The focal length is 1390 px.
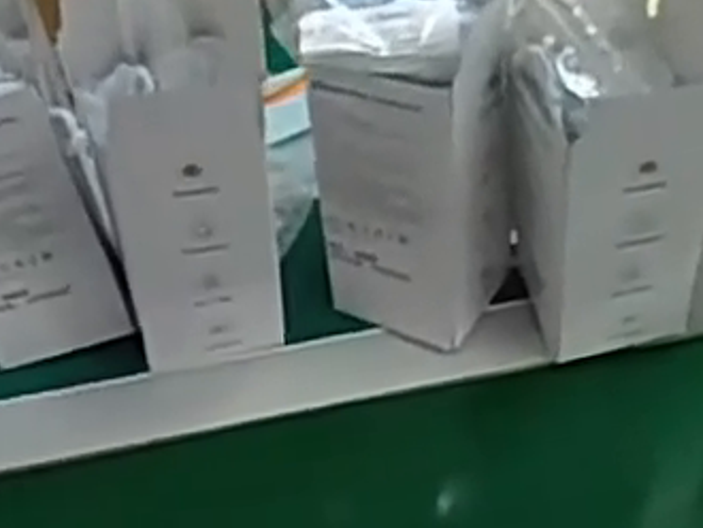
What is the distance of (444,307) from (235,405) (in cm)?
13.1

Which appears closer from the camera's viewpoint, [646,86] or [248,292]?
[646,86]

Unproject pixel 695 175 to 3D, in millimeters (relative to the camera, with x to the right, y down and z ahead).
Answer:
(153, -39, 615)

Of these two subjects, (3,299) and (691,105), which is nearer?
(691,105)

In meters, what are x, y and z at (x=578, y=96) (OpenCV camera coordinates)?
(0.095, -0.070, 0.586)

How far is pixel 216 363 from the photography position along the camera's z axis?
0.72 metres

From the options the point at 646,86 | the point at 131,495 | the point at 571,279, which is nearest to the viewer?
the point at 646,86

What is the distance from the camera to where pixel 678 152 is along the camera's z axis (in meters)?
0.60

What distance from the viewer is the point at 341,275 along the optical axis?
71.7 cm

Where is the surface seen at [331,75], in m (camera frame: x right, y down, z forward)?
(-0.009, -0.082, 0.616)

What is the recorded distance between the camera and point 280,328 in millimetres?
708

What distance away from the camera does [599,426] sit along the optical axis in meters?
0.81

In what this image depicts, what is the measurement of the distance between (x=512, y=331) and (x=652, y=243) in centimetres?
10.8

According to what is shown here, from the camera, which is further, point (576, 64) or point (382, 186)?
point (382, 186)

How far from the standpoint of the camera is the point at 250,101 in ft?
1.96

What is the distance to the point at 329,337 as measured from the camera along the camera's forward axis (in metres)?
0.74

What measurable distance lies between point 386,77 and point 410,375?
19.7 cm

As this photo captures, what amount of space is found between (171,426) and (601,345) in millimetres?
233

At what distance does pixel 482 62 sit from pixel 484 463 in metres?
0.30

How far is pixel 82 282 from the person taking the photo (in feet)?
2.27

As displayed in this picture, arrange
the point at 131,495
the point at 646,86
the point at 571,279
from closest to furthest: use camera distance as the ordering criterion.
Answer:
the point at 646,86 < the point at 571,279 < the point at 131,495

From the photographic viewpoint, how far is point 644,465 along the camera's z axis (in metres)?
0.83

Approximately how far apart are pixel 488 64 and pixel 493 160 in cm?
5.9
